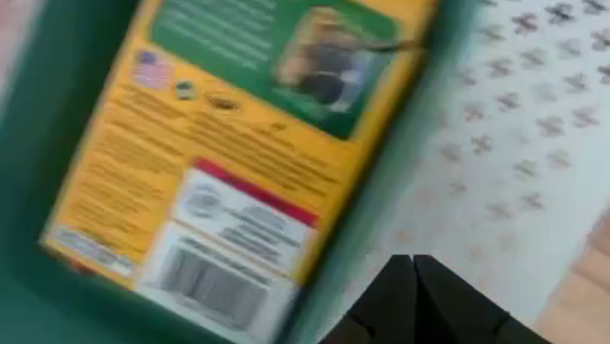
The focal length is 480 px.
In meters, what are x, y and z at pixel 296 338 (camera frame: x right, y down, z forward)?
(-0.002, 0.058, 0.168)

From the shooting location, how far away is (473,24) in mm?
151

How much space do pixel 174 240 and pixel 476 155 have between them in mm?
106

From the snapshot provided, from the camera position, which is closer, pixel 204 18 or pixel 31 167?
pixel 204 18

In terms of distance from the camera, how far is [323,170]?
6.27 inches

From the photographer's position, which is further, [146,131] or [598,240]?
[598,240]

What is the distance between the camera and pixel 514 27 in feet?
0.489

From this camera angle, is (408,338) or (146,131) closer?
(408,338)

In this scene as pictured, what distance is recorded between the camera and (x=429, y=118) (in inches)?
6.16

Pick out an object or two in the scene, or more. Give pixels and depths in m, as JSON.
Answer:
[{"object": "yellow-and-green crayon box", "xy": [240, 122], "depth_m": 0.163}]

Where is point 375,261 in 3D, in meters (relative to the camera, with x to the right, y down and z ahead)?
(0.025, 0.031, 0.164)

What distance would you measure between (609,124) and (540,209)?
0.115ft

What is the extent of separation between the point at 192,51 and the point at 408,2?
2.76 inches

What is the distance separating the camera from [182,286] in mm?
174

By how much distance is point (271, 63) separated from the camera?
15.8cm

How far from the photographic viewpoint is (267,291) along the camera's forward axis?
16.8cm

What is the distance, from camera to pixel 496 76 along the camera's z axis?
15.1cm

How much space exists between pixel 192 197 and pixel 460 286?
0.108m
